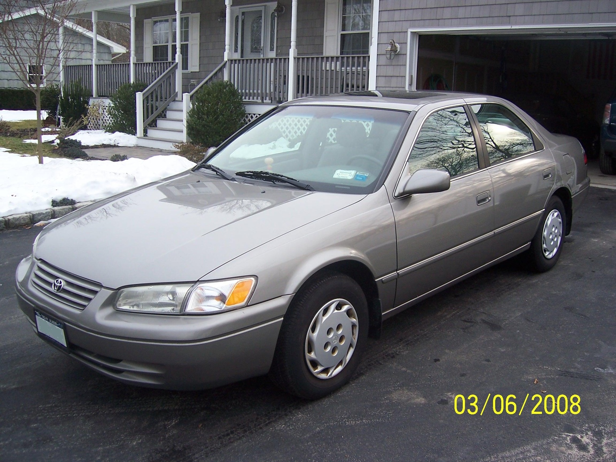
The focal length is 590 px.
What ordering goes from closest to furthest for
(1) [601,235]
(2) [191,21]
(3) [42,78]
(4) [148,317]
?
(4) [148,317] → (1) [601,235] → (3) [42,78] → (2) [191,21]

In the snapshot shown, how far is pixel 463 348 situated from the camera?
3.89 metres

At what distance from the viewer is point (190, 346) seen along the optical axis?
262cm

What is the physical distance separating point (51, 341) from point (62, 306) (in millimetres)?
266

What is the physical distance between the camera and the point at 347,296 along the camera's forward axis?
3236 millimetres

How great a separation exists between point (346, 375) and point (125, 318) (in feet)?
4.23

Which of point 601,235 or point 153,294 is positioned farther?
point 601,235

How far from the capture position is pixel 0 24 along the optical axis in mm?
10672

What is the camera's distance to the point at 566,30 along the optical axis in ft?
31.4

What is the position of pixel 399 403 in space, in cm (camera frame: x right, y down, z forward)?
(50, 94, 321)

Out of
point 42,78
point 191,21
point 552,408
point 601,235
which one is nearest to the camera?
point 552,408

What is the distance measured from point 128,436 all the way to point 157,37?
56.6 feet

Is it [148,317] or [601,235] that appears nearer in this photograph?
[148,317]

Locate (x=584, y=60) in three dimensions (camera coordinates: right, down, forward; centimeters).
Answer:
(925, -571, 1962)

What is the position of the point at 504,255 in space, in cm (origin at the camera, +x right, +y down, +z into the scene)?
(157, 20, 471)

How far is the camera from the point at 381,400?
323 cm

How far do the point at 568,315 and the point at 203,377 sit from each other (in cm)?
300

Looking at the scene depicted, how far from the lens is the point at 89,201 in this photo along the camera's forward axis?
782 cm

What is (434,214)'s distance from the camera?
12.5 ft

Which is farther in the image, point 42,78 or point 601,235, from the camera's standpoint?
point 42,78

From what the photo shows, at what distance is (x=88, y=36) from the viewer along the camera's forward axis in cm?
2716

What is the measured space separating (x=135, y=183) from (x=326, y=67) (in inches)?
219

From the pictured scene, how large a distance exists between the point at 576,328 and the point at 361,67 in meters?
8.23
